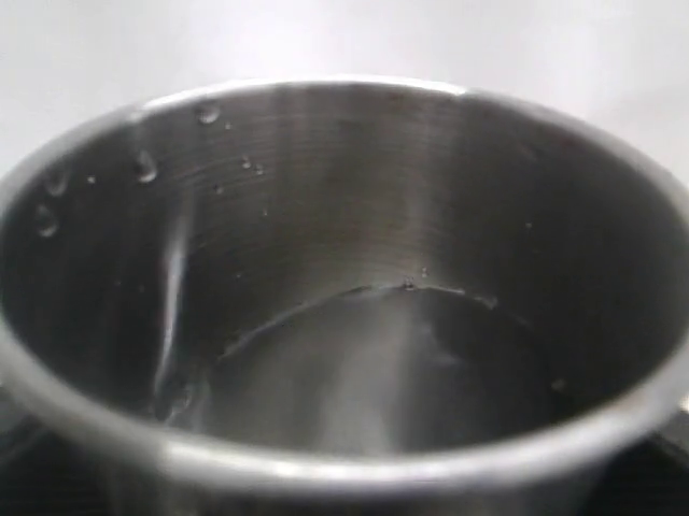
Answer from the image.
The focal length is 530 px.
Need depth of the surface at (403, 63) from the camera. 293mm or so.
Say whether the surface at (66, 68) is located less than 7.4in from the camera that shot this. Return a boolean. false
